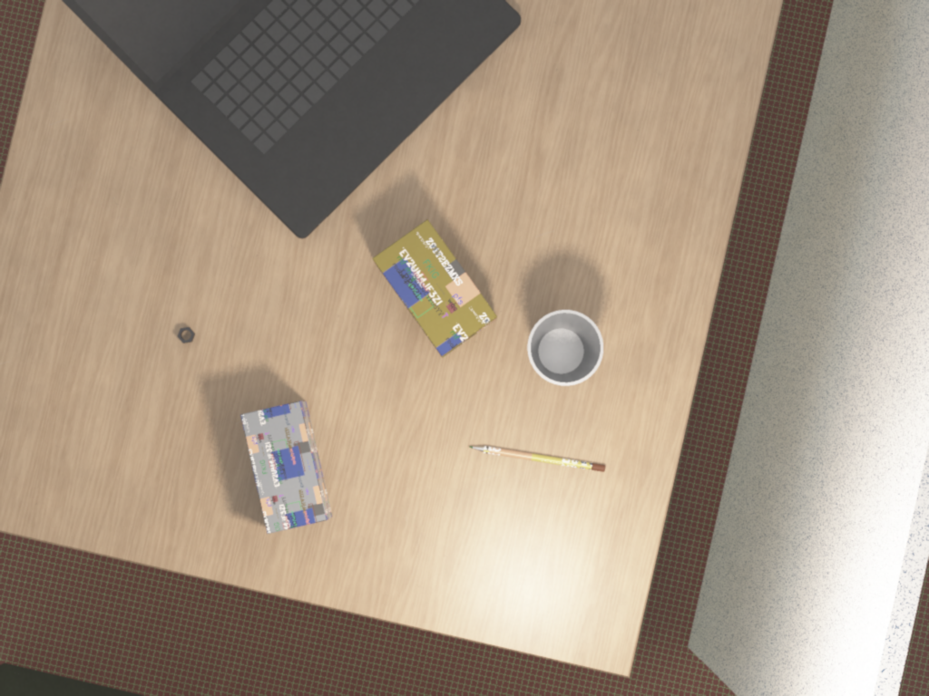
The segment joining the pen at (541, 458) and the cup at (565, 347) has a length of 0.12m.
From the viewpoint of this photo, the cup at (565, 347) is 2.04m away.
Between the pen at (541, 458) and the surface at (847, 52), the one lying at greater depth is the surface at (847, 52).
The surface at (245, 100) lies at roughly 2.05m from the camera.
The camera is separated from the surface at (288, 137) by 2.05m.
